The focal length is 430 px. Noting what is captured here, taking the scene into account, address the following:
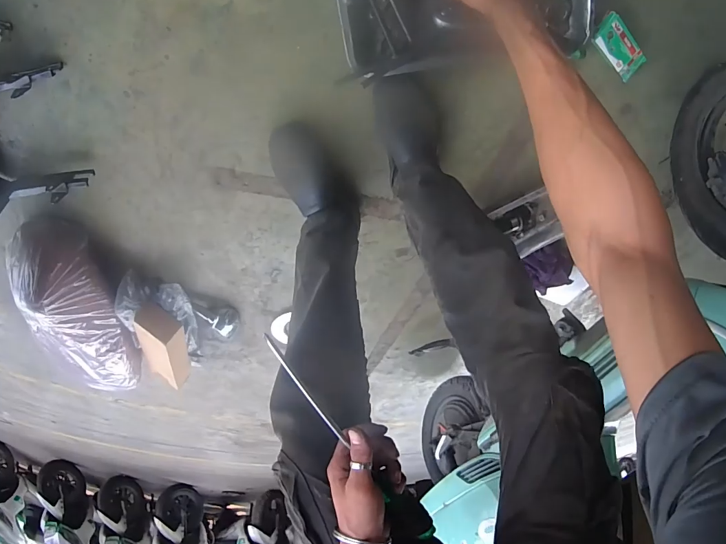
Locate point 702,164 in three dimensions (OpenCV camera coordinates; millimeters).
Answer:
(682, -200, 631)

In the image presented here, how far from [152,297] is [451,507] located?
0.930 metres

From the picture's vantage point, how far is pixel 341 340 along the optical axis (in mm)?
579

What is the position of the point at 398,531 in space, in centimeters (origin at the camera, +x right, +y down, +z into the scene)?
(3.6, 29.5, 41.4)

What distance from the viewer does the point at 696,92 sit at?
634 mm

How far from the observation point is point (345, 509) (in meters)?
0.371

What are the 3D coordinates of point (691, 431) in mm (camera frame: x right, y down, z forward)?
(166, 88, 158)

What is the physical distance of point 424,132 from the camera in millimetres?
649

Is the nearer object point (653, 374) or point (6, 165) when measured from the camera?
point (653, 374)

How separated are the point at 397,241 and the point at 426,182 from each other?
0.322 metres

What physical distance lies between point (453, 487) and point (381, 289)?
573 mm

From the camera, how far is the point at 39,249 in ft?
2.193

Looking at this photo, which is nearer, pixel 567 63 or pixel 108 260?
pixel 567 63

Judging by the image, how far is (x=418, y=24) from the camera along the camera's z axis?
52.2 centimetres

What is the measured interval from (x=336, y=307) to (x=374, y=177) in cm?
30.8

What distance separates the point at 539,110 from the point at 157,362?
108.3 centimetres

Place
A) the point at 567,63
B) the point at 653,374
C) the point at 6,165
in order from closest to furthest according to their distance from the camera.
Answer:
the point at 653,374 → the point at 567,63 → the point at 6,165

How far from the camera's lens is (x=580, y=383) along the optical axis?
371mm

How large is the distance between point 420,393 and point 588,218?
4.791 ft

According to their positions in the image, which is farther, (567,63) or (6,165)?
(6,165)

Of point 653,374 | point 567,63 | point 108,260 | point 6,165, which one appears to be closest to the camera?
point 653,374

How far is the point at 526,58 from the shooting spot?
1.012 ft

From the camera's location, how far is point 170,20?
1.623 feet
